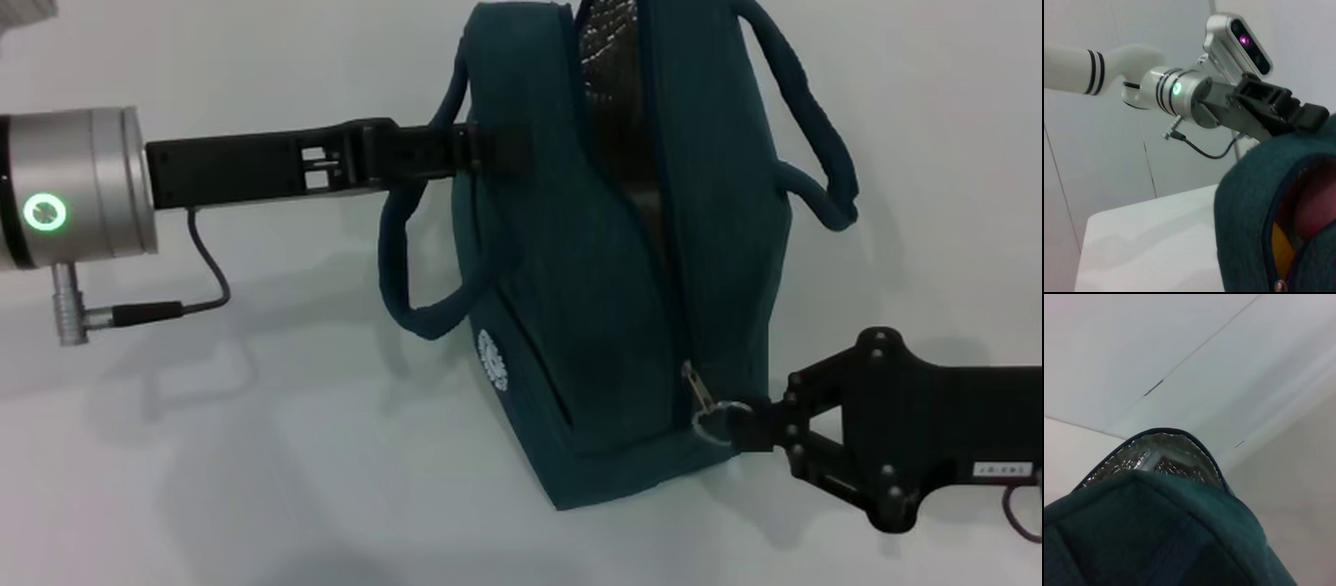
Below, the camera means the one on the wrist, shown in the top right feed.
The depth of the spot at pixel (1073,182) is 160cm.
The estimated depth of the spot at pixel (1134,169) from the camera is 161cm.
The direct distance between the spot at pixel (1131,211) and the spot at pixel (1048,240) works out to 106cm.
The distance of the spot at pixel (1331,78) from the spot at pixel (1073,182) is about 116cm.
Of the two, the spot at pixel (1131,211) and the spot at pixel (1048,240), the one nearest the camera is the spot at pixel (1131,211).
